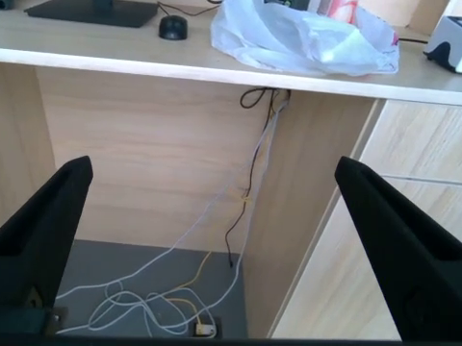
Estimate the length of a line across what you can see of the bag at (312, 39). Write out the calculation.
Real span ~ 29.4 cm
Edges: (210, 32), (397, 45)
Apparent span = sqrt((397 - 210)**2 + (45 - 32)**2) = 187 px
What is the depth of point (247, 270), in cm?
120.1
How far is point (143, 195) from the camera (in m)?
1.201
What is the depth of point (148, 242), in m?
1.368
